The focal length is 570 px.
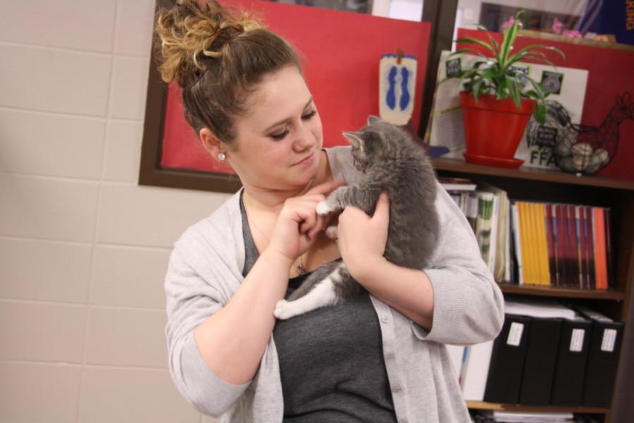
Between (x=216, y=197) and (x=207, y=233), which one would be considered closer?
(x=207, y=233)

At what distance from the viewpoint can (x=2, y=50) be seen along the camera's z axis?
2.23m

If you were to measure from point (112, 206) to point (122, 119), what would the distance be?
1.20 feet

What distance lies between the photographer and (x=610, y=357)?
229 centimetres

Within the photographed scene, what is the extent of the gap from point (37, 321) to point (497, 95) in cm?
211

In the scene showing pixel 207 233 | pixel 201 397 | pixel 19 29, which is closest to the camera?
pixel 201 397

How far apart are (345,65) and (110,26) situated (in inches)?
38.3

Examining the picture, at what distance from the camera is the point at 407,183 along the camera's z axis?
1323mm

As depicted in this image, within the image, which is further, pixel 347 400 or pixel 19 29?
pixel 19 29

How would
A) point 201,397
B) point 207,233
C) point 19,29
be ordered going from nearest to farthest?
point 201,397 → point 207,233 → point 19,29

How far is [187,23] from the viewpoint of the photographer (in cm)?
126

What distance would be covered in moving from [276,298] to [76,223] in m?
1.50

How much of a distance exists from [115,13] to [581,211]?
6.80 feet

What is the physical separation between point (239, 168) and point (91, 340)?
1.49 meters

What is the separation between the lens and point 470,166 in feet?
7.28

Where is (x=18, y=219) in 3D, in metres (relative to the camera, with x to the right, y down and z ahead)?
(-1.23, 0.03, 2.34)

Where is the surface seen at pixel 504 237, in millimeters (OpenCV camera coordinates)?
(761, 105, 2303)

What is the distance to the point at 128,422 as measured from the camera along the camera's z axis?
251 cm

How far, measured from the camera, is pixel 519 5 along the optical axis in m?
2.57

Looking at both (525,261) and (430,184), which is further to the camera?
(525,261)

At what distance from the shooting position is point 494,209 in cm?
228

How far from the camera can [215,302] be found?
125 cm

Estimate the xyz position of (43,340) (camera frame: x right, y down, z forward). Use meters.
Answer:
(-1.17, 0.55, 2.42)
